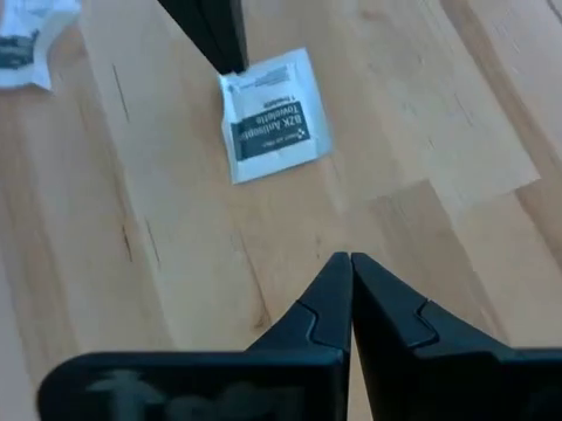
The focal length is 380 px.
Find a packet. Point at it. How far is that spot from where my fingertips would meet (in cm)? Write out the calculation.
Where the fingertips would meet: pixel (358, 274), depth ≈ 10.9 cm
Packet: pixel (274, 126), depth ≈ 18.2 cm
Ahead = object depth − fingertip depth = 18.2 − 10.9 = 7.3 cm
Right of the fingertips ≈ -3.3 cm
Down from the fingertips ≈ -5.8 cm
Distance = √(ahead² + right² + down²) = √(7.3² + (-3.3)² + (-5.8)²) = 9.9 cm
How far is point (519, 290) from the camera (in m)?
0.15
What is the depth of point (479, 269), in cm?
15.9
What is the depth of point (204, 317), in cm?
16.9
